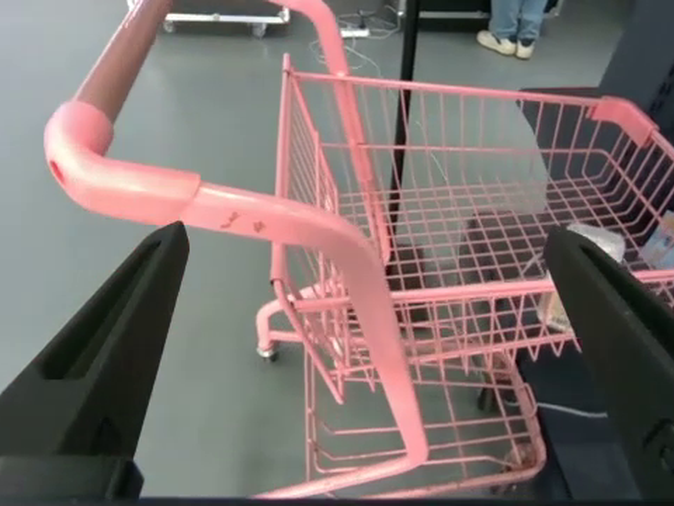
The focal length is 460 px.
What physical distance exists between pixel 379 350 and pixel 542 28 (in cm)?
259.2

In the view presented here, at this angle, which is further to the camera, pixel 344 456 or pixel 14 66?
pixel 14 66

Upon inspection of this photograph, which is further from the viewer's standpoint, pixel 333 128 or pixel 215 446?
pixel 333 128

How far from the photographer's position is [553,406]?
94.5 cm

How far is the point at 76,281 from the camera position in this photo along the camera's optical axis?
126.9 centimetres

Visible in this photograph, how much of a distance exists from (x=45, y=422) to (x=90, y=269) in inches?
54.75

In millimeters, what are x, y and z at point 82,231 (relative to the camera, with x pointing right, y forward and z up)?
(-769, 1390, 65)

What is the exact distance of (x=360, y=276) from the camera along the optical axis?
0.305 meters

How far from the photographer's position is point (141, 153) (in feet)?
5.401

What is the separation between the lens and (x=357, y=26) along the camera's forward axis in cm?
236.9

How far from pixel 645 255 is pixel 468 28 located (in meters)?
2.039

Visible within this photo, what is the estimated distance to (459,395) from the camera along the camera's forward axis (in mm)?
1061

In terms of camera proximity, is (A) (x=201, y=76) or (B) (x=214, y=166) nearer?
(B) (x=214, y=166)

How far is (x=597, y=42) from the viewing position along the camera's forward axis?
7.714 ft

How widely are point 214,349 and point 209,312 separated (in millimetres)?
106

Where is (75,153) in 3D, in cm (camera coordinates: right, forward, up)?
(-13.7, 24.2, 5.2)

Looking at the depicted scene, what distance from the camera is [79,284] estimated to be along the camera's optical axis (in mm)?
1262
